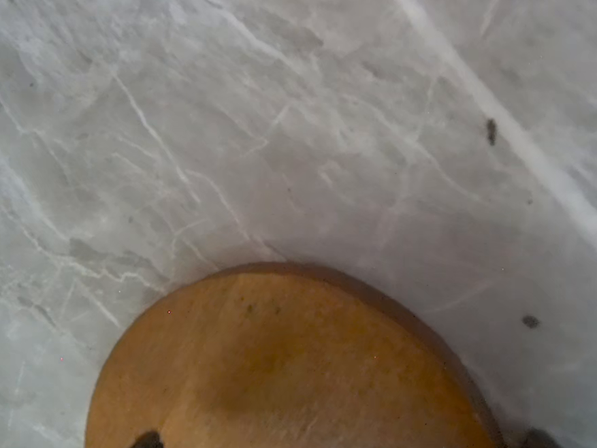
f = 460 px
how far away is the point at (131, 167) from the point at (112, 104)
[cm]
1.6 centimeters
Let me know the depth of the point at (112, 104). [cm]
12.5 centimeters
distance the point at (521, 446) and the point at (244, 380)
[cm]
6.0 centimeters
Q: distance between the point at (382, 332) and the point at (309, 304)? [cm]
1.6 centimeters
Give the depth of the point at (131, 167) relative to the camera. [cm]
12.5 centimeters
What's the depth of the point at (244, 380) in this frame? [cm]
10.3 centimeters
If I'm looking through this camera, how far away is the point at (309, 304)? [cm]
9.7 centimeters
